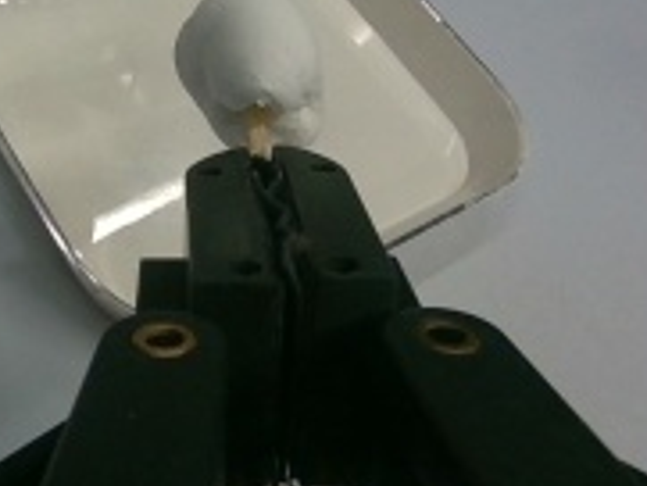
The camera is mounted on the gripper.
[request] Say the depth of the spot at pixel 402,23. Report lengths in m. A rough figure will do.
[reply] 0.26 m, roughly.
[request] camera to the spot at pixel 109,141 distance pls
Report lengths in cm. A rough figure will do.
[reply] 19 cm.
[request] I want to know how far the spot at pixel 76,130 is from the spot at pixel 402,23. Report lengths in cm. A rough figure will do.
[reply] I'd say 12 cm.
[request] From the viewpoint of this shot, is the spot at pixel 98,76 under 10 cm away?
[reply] no
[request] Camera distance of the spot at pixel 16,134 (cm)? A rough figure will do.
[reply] 18 cm or so.
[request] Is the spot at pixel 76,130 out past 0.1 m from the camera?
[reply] yes
